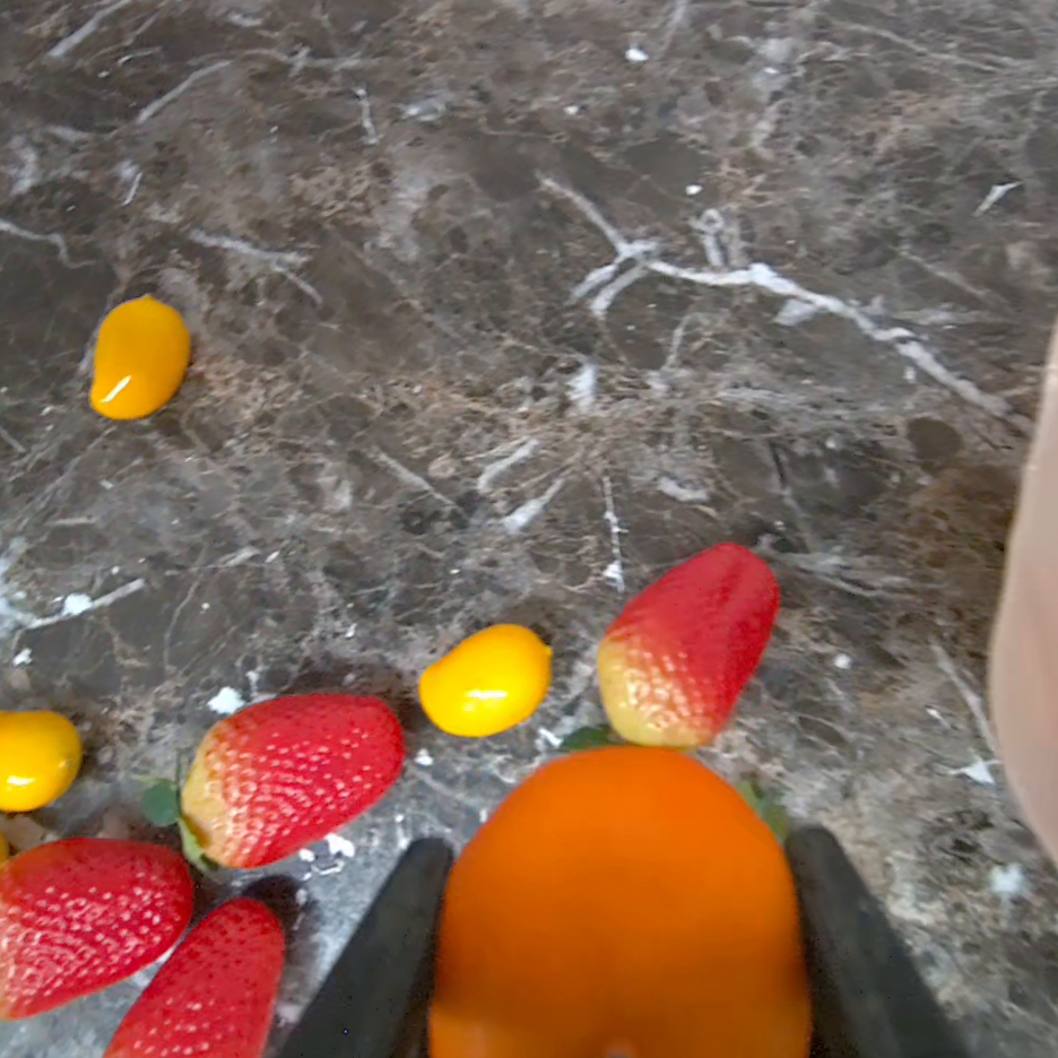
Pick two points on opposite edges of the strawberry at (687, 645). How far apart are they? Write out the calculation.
True size ≈ 3.8 cm
Edges: (624, 610), (748, 679)
Size in pixels = √((748 − 624)² + (679 − 610)²) = 142 px
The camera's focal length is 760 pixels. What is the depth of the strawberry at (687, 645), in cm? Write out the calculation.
Distance = focal length × true size ÷ size in pixels = 760 × 3.8 ÷ 142 = 20.3 cm
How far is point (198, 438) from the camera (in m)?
0.265
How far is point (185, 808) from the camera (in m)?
0.209
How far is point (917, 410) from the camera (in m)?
0.244
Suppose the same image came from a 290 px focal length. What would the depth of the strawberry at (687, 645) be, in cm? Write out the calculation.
Distance = focal length × true size ÷ size in pixels = 290 × 3.8 ÷ 142 = 7.8 cm
